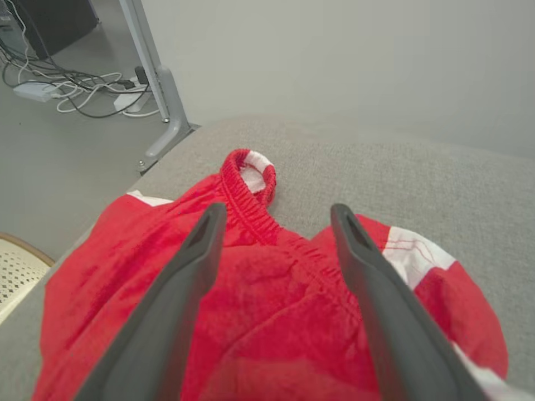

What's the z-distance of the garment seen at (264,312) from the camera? about 123 mm
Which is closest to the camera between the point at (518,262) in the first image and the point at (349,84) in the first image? the point at (518,262) in the first image
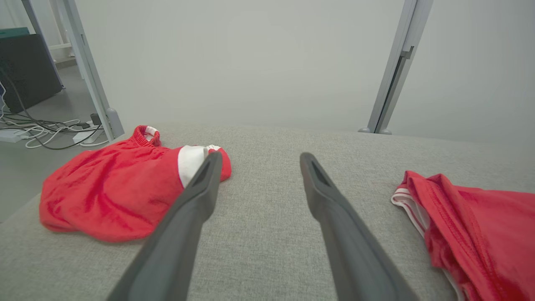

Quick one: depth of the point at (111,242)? about 195 mm
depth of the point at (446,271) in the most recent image about 166 mm
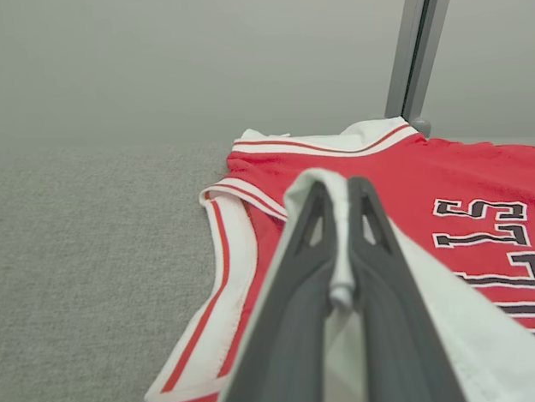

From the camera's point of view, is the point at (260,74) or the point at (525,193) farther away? the point at (260,74)
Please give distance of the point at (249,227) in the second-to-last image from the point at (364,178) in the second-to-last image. about 170 mm
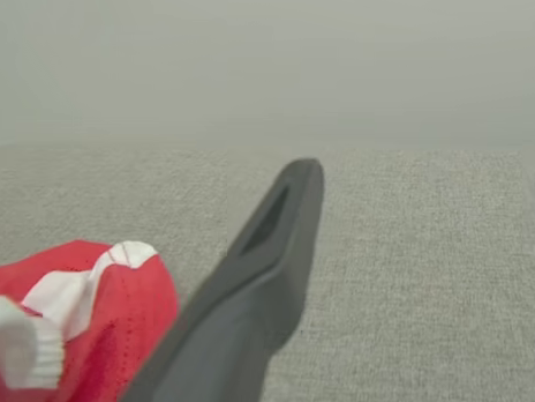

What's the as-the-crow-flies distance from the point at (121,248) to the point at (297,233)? about 184 mm
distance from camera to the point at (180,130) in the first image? about 839 mm
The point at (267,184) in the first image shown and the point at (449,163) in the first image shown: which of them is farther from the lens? the point at (449,163) in the first image shown
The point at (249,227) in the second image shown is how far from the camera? about 211 mm
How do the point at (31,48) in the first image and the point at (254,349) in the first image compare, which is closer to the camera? the point at (254,349) in the first image
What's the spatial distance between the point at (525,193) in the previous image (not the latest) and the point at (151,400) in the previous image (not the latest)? about 263 mm
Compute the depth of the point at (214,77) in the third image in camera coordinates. about 617 mm
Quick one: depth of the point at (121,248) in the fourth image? about 262 mm
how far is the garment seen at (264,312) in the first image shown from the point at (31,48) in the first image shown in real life about 1839 mm
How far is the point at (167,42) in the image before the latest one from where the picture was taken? about 586 mm
